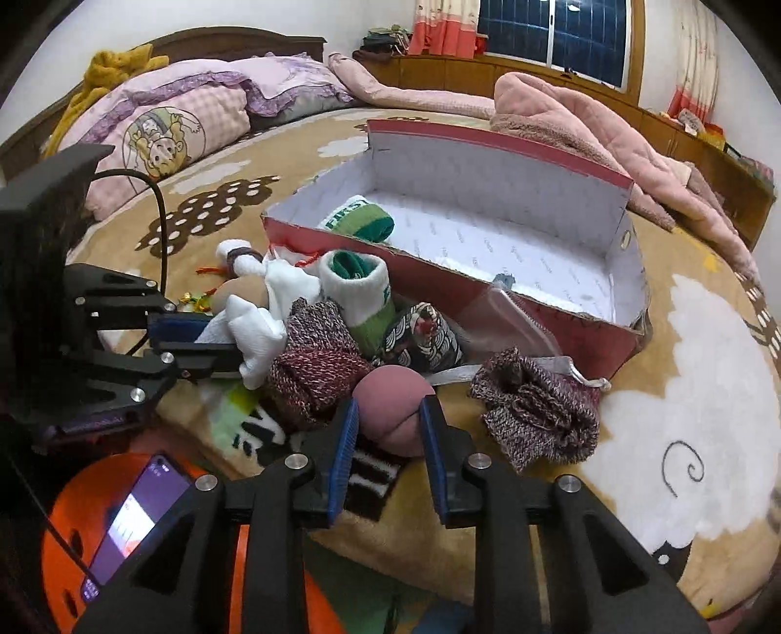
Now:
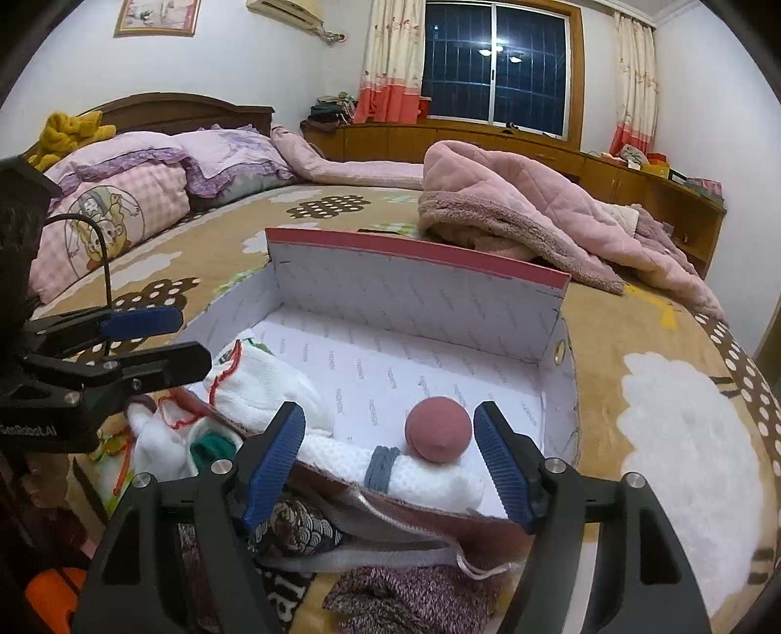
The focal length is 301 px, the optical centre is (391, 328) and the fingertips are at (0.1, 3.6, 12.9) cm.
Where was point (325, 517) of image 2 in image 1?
[451, 330]
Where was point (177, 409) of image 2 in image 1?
[291, 253]
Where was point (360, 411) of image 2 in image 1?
[466, 263]
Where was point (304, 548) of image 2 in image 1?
[434, 354]
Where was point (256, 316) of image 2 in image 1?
[354, 194]
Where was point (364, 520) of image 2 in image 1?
[486, 335]
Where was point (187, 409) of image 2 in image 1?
[301, 252]
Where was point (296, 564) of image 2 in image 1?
[421, 377]
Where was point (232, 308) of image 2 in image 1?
[337, 183]
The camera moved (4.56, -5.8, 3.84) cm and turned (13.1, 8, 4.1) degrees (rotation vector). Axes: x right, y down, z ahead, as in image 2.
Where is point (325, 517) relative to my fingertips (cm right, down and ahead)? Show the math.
Same point in image 1: (451, 330)
Lens distortion: too large to triangulate
Depth by eye: about 12.6 cm
Right of the camera: about -3.3 cm
Down from the camera: about 9.5 cm
From the fingertips = (right, down, depth) - fingertips = (-3.3, 9.5, 12.6) - (0.1, 3.6, 12.9) = (-3.4, 5.9, -0.3) cm
If I closed now, would that point be between the fingertips? no
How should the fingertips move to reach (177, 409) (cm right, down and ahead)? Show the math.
Same point in image 1: (291, 253)
Lens distortion: too large to triangulate
Depth by eye: about 17.0 cm
Right of the camera: about -15.3 cm
Down from the camera: about 5.8 cm
From the fingertips = (right, down, depth) - fingertips = (-15.3, 5.8, 17.0) - (0.1, 3.6, 12.9) = (-15.4, 2.2, 4.1) cm
If I closed now, would that point be between the fingertips? no
